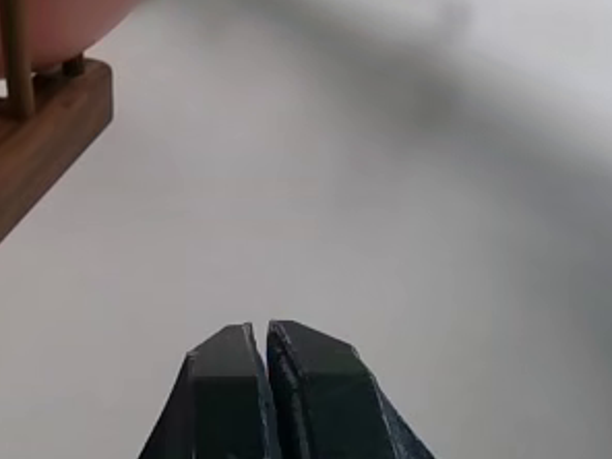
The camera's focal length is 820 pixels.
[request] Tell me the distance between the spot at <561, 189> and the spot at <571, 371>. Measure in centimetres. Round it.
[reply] 9cm
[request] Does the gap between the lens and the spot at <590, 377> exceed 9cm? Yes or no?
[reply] Yes
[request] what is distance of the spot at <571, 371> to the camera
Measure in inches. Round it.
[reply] 8in
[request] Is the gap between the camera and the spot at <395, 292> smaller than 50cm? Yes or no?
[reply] Yes
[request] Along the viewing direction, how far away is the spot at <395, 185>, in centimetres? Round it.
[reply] 27cm
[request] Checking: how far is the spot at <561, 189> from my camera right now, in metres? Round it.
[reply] 0.29m
